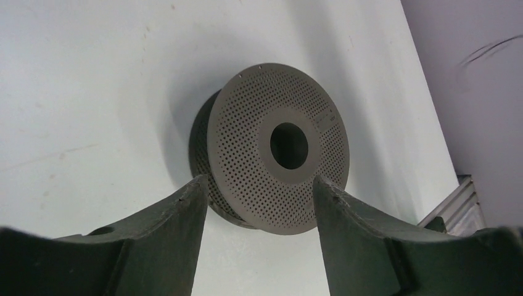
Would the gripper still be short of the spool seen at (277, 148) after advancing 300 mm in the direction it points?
No

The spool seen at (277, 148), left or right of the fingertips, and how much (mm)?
20 mm to the right

